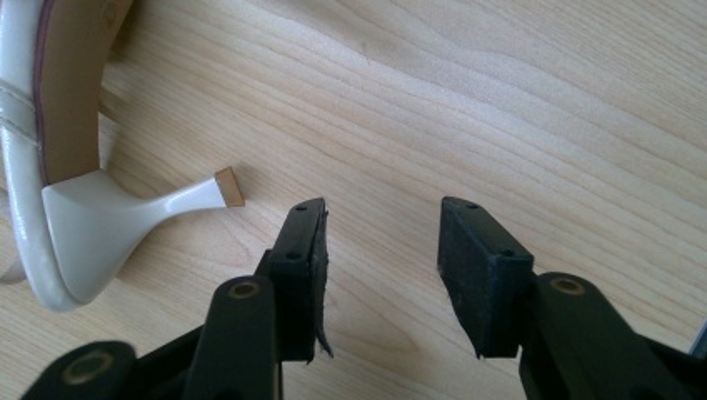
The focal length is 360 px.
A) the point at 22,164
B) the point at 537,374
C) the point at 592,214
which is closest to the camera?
the point at 537,374

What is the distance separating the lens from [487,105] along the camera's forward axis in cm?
15.3

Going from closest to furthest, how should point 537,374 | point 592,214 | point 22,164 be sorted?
point 537,374
point 22,164
point 592,214

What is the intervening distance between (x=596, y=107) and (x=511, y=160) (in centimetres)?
4.3

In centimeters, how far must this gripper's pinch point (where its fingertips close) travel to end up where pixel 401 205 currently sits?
4.3

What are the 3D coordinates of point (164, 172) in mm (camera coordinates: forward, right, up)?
(154, -81, 12)

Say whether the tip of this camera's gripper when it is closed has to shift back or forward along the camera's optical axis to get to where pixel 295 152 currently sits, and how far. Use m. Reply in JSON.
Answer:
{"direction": "forward", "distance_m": 0.041}

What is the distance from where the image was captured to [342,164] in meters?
0.154

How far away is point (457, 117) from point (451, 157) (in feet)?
0.056

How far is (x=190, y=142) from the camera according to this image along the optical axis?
6.07 inches

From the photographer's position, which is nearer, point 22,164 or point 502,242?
point 502,242

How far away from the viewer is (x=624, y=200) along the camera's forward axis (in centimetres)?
15.3

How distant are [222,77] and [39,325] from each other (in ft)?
0.436

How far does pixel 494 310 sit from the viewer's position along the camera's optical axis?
2.87 inches

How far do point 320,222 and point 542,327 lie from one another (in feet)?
0.177

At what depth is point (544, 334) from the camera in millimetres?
62

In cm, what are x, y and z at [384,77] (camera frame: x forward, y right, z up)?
(15.3, 1.3, 5.2)

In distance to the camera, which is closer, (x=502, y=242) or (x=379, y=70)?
(x=502, y=242)

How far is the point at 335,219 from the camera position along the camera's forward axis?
15.4cm

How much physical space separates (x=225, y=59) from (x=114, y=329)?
12.5cm

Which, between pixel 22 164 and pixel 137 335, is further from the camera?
pixel 137 335

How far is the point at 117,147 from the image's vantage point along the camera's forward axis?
0.154 m

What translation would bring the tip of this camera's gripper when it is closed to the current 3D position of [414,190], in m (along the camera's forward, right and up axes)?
(0.041, 0.017, 0.010)

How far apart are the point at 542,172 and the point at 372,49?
3.51 inches

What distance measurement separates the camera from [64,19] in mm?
103

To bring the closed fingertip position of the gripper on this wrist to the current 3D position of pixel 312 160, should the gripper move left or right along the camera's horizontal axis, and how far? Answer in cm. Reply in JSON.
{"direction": "left", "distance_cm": 2.6}

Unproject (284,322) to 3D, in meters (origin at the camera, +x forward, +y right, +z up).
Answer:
(0.075, -0.014, -0.025)
